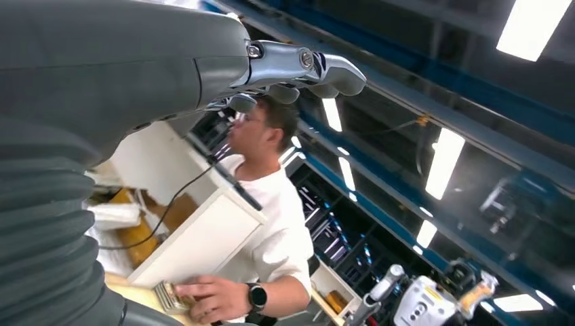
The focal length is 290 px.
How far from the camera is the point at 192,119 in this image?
0.58 metres

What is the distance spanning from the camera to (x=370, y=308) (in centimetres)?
187.0
